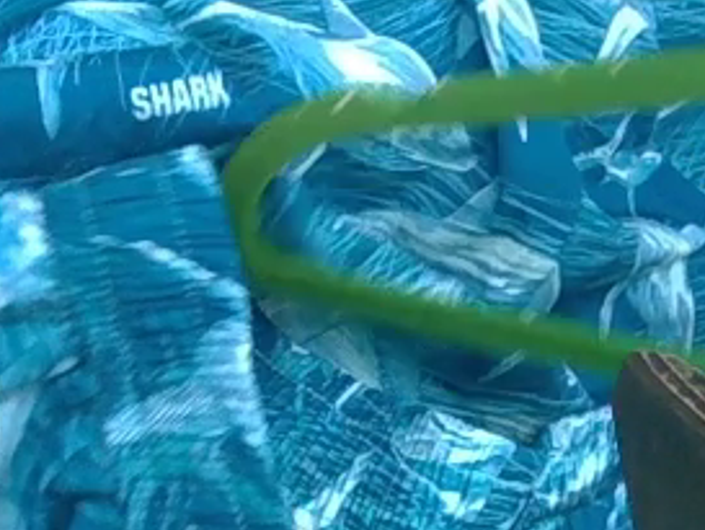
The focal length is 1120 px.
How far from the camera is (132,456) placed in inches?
10.10

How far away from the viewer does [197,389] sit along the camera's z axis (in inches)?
9.93

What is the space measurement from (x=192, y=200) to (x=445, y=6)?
10.3cm

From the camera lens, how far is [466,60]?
0.319 m

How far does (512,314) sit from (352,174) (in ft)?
0.217

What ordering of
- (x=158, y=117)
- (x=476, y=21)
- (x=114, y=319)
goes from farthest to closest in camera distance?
(x=476, y=21) → (x=158, y=117) → (x=114, y=319)

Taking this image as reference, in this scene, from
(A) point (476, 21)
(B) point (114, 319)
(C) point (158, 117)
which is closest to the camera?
(B) point (114, 319)

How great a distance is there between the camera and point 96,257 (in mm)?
255

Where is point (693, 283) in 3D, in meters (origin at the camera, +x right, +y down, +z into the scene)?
(0.119, 0.006, 0.390)

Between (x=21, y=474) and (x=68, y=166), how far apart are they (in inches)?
2.91

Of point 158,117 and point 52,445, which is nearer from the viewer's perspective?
point 52,445

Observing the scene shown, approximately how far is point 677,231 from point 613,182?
0.037m

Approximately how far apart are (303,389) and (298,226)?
4.9cm

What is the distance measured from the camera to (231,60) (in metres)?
0.293

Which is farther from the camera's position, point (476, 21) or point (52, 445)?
point (476, 21)

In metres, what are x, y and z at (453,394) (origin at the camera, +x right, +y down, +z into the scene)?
(0.030, 0.039, 0.336)

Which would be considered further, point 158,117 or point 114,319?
point 158,117

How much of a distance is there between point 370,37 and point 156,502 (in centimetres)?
14.1

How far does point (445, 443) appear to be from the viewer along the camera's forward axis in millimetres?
321

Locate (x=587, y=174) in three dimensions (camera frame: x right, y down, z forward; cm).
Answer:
(8.2, -3.2, 38.9)

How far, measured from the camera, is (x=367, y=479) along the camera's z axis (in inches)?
12.58

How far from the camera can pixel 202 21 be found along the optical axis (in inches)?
11.62

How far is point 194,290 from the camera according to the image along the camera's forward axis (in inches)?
9.99
